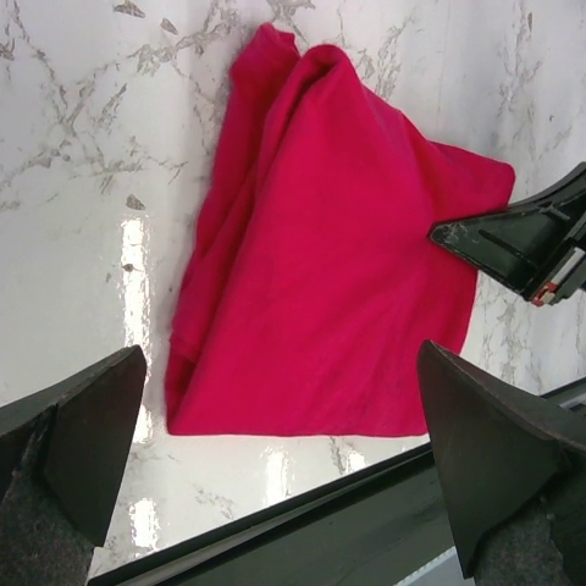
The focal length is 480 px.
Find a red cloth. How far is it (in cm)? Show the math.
Location: (319, 286)
Opposite edges: (301, 434), (378, 98)
Span in pixels = √((378 - 301)² + (434 - 98)²) = 345 px
True span ≈ 22.1 cm
Depth = focal length · true span / span in pixels = 480 · 22.1 / 345 = 30.7 cm
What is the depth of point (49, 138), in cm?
21.9
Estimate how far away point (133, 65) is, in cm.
23.3
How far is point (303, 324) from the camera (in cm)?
30.0
